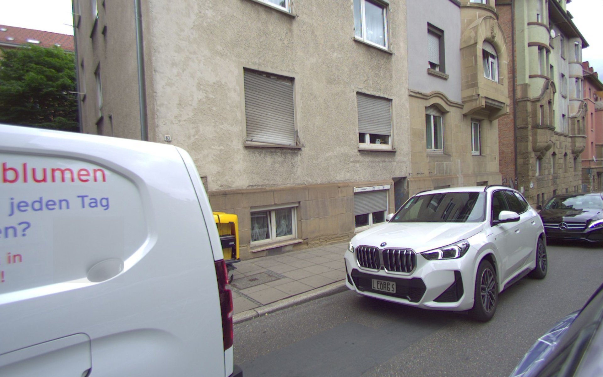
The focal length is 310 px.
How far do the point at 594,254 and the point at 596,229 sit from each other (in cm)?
143

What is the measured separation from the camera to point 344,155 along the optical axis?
8.94 metres

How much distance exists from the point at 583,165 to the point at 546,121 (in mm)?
14973

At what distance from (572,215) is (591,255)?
1574 mm

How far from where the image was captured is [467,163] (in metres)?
14.1

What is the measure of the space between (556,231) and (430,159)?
181 inches

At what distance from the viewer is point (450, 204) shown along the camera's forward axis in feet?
18.9

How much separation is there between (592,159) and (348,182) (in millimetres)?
39887

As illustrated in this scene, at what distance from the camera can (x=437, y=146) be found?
43.4ft

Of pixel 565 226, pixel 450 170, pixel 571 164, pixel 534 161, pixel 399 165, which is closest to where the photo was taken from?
pixel 565 226

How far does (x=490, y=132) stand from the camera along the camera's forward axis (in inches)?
625

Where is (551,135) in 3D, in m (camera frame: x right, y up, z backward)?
(16.58, 3.12, -20.34)

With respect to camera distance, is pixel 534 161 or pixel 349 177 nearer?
pixel 349 177

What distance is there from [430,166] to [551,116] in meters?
14.9

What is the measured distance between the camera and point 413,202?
550 centimetres

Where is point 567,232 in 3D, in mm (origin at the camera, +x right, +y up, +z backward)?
(7210, -1224, -8340)

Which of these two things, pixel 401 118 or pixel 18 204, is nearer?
pixel 18 204

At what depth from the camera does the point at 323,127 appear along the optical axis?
8420mm

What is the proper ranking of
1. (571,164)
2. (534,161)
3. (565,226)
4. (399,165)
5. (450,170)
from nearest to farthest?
(565,226), (399,165), (450,170), (534,161), (571,164)

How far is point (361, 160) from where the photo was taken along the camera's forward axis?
9407 millimetres

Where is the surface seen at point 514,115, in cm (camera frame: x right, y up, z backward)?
(1422, 438, -2042)

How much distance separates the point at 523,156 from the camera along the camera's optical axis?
66.0 feet

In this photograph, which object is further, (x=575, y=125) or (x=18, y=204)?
(x=575, y=125)
